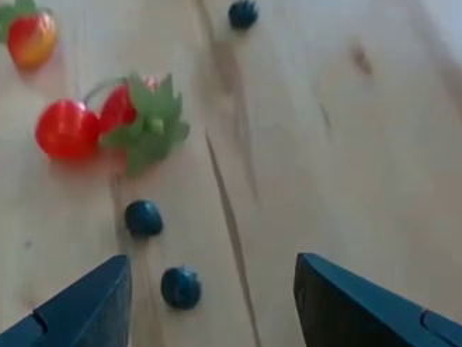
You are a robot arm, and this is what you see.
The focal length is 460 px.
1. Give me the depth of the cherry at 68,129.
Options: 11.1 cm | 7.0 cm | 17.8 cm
17.8 cm
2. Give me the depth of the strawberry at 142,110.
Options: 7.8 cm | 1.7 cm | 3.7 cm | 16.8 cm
16.8 cm
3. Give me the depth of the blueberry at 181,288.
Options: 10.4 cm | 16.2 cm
16.2 cm
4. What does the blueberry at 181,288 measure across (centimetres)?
1.5 cm.
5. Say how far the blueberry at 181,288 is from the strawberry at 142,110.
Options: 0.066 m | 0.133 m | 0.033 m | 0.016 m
0.066 m
